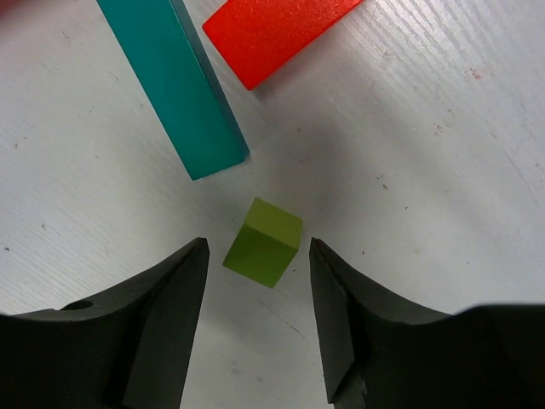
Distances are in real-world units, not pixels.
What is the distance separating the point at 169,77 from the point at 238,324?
138mm

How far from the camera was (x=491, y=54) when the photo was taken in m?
0.117

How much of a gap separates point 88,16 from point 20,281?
165 mm

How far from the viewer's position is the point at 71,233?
0.181 m

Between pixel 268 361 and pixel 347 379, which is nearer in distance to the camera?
pixel 347 379

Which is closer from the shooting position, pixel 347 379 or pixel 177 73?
pixel 347 379

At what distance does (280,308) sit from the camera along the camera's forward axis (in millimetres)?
185

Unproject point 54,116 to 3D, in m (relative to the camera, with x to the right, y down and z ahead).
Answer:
(-0.100, -0.043, 0.151)

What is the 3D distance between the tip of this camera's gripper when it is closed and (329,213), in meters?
0.036

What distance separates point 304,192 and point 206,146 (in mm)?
48

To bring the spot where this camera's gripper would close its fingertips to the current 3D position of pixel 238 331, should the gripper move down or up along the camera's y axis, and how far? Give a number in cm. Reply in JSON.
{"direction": "down", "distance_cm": 5.6}

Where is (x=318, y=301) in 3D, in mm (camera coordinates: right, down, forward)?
(18, 37, 134)

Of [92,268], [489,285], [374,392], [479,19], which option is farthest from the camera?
[92,268]

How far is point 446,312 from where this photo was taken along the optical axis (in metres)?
0.171

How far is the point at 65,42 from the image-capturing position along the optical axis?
13.5 cm

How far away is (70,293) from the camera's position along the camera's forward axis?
0.203 metres

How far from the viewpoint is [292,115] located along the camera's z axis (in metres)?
0.137

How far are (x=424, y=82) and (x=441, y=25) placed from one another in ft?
0.062

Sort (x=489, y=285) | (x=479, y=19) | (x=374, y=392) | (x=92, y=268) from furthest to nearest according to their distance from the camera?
1. (x=92, y=268)
2. (x=489, y=285)
3. (x=479, y=19)
4. (x=374, y=392)

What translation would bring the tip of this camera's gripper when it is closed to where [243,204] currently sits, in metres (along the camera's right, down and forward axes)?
(-0.008, -0.019, 0.009)

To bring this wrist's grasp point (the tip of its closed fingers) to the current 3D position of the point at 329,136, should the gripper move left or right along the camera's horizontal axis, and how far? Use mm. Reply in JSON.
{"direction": "right", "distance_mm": 30}

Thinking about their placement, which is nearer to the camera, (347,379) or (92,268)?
(347,379)

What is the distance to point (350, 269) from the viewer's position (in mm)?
109

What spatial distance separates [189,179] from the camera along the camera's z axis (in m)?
0.156

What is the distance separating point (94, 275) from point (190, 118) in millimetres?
121

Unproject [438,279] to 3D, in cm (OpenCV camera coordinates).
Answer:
(8.1, 3.4, 16.2)

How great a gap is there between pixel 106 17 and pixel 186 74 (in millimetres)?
34
